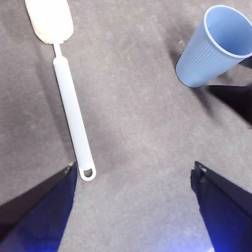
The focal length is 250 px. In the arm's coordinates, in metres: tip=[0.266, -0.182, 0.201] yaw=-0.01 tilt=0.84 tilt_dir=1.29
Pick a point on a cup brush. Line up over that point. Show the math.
Cup brush: at (70, 106)
Spot straight below the gripper: (90, 208)
Offset right in the picture ≈ -0.037 m
Offset up in the picture ≈ 0.123 m
Picture right, in the arm's axes = (cos(yaw), sin(yaw)) = (cos(-0.01), sin(-0.01)) = (1.000, -0.010)
Picture up, in the arm's axes = (-sin(yaw), cos(yaw)) = (0.010, 1.000)
Move = offset right × picture right + offset up × picture up = -0.037 × (1.000, -0.010) + 0.123 × (0.010, 1.000) = (-0.036, 0.123) m
Goal = tip + move = (0.266, -0.182) + (-0.036, 0.123) = (0.230, -0.059) m
Length of the move = √((-0.036)² + 0.123²) = 0.128 m
Already lined up (within 0.02 m)? 0.128 ≥ 0.02, so no
